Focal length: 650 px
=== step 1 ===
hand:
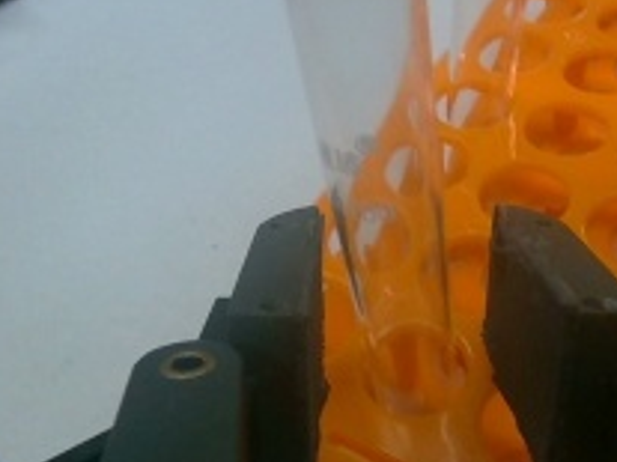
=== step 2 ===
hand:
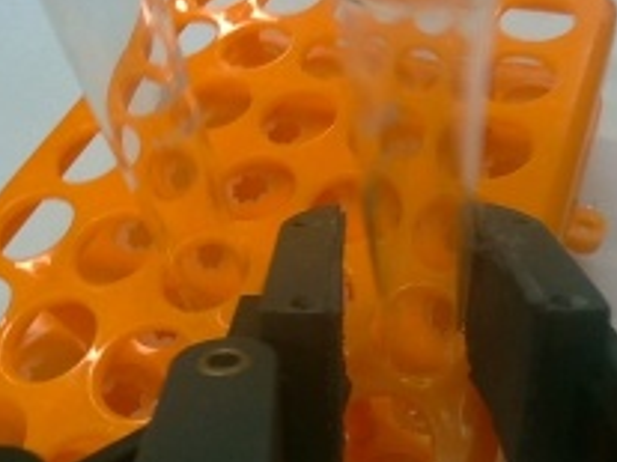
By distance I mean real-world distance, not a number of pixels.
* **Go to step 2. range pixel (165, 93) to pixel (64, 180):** 7 centimeters
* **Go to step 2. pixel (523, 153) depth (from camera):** 13 centimeters
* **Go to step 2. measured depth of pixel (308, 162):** 14 centimeters
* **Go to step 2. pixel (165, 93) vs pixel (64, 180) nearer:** pixel (165, 93)
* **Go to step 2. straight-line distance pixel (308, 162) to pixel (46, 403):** 7 centimeters
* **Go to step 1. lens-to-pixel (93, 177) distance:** 24 centimeters
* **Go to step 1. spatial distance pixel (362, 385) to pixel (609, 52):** 10 centimeters
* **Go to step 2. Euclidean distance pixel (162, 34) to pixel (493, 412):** 7 centimeters
